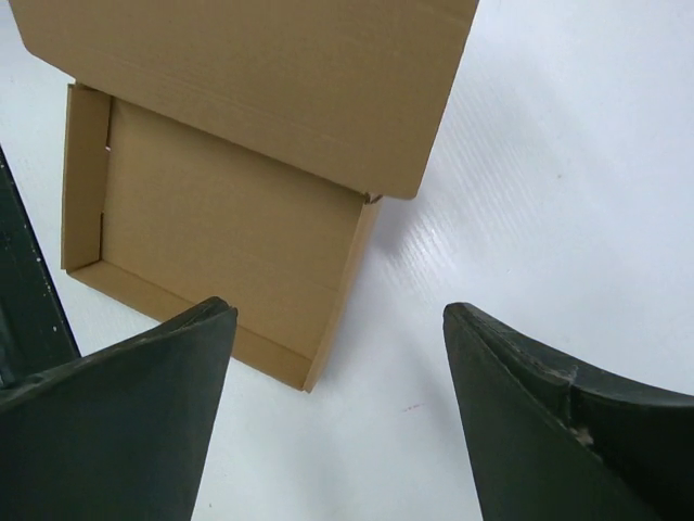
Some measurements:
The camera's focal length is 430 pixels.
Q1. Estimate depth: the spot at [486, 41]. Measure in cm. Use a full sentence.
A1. The distance from the camera to the spot at [486, 41] is 32 cm.

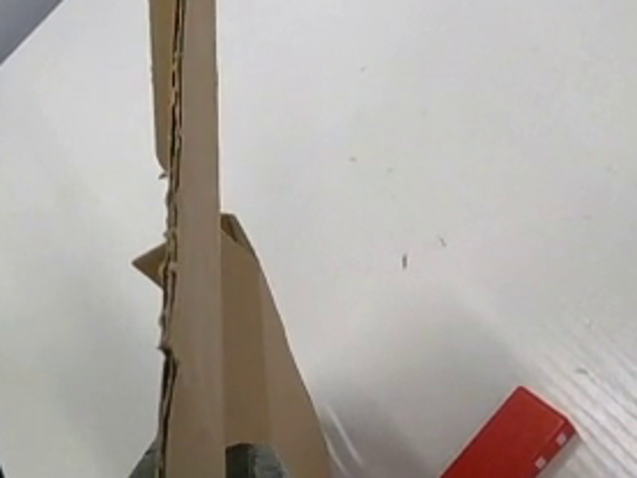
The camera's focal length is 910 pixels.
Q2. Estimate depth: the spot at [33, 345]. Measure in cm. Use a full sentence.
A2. The distance from the camera to the spot at [33, 345] is 61 cm.

